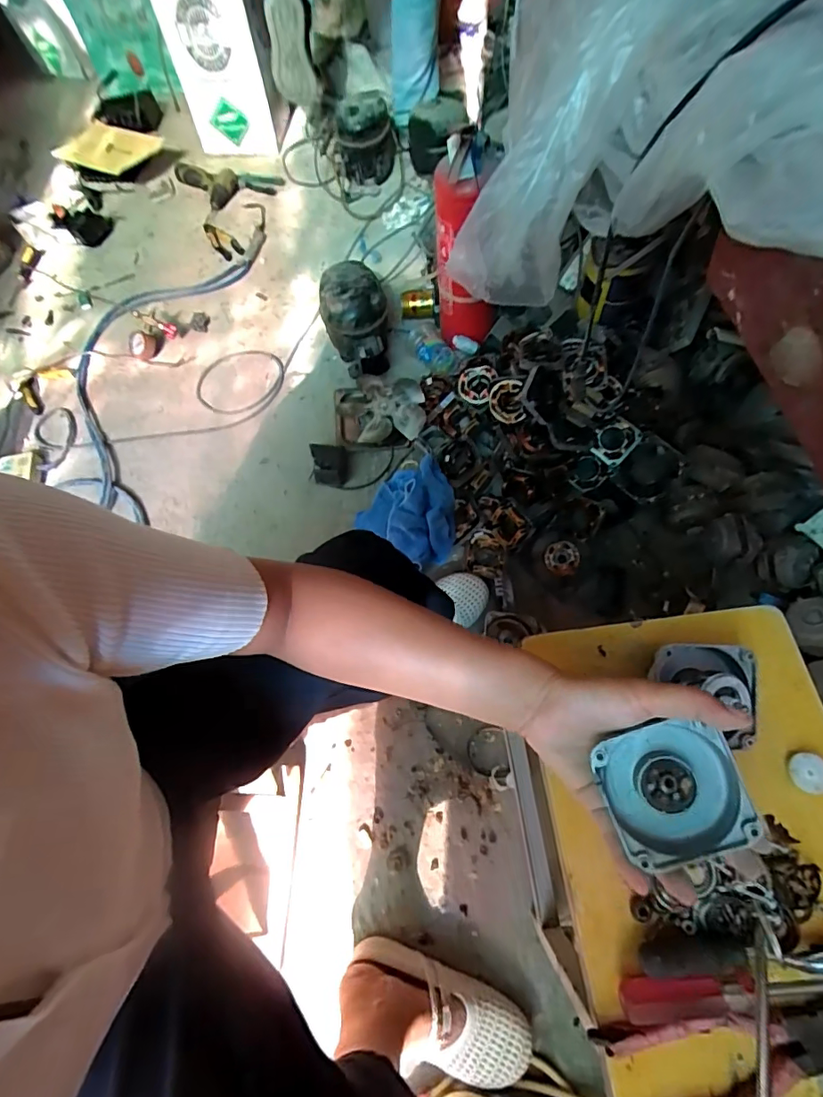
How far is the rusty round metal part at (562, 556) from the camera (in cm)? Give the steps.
Edges: (543, 558), (580, 558)
True size ~ 6.9 cm
Size in pixels = 580 - 543 = 37 px
Focal length ~ 500 px
Distance from the camera = focal length * true size / size in pixels = 500 * 6.9 / 37 = 93.2 cm
